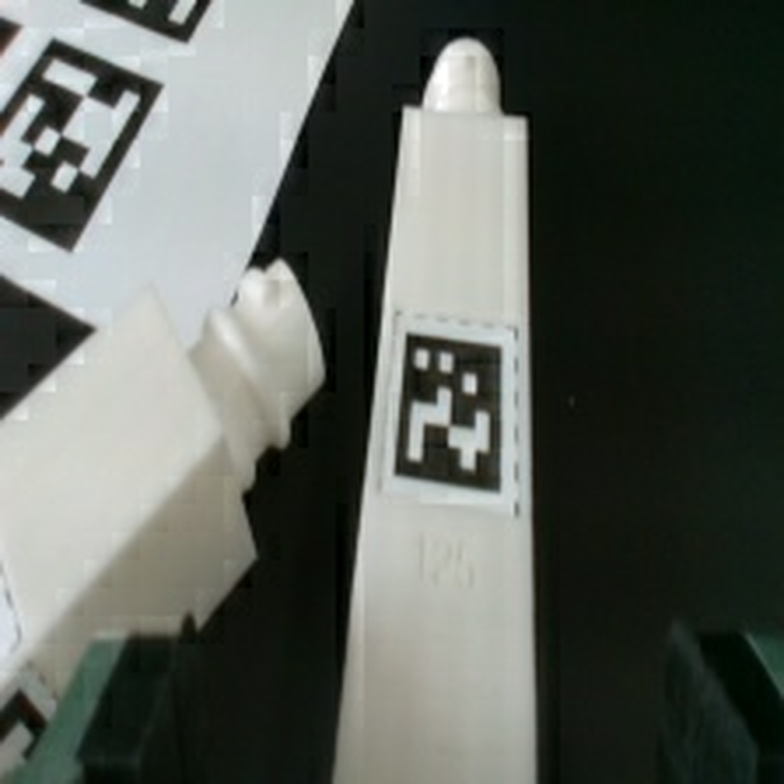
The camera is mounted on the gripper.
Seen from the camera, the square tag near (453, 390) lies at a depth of 4 inches.
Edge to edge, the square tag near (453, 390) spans 1 inch.
